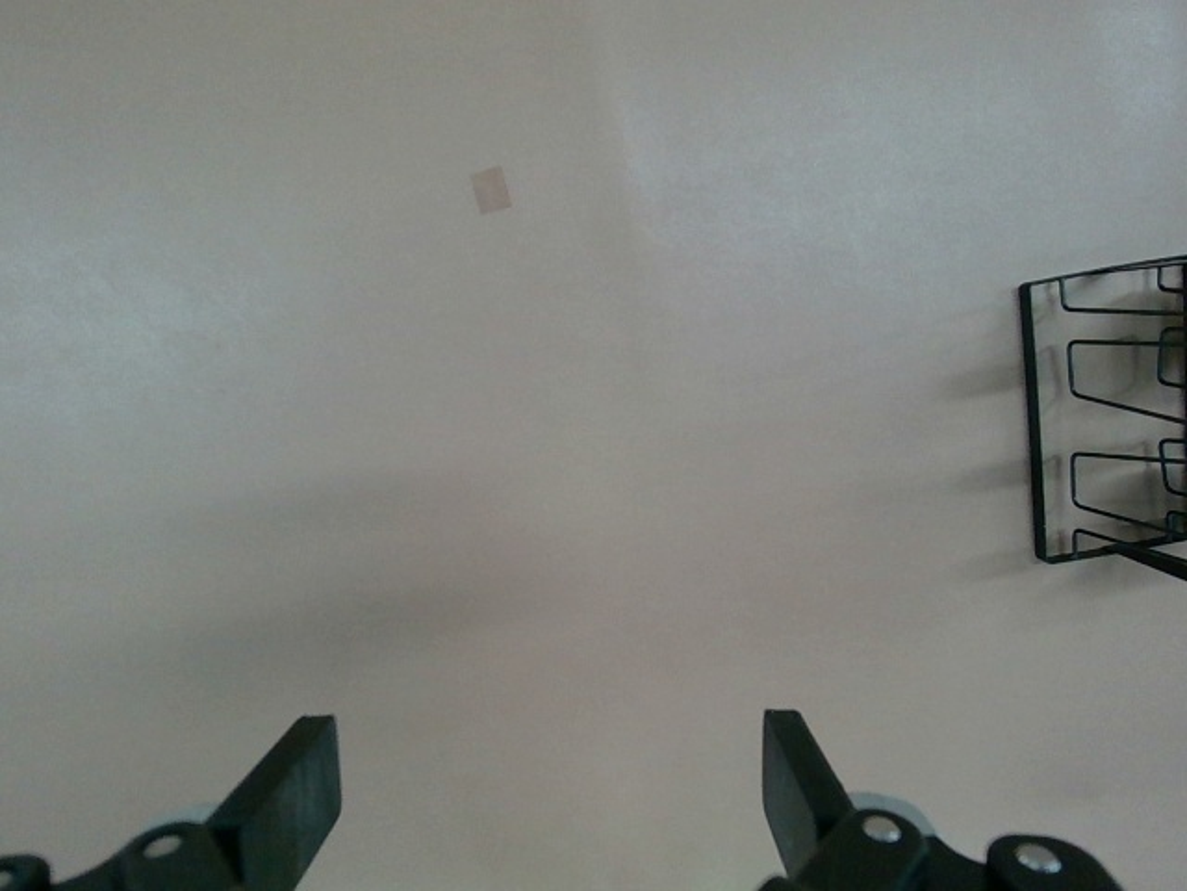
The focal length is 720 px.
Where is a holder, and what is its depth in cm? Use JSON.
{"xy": [1104, 418], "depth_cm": 56.4}
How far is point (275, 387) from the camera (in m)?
0.542
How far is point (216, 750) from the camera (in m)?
0.591
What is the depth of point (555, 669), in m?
0.587
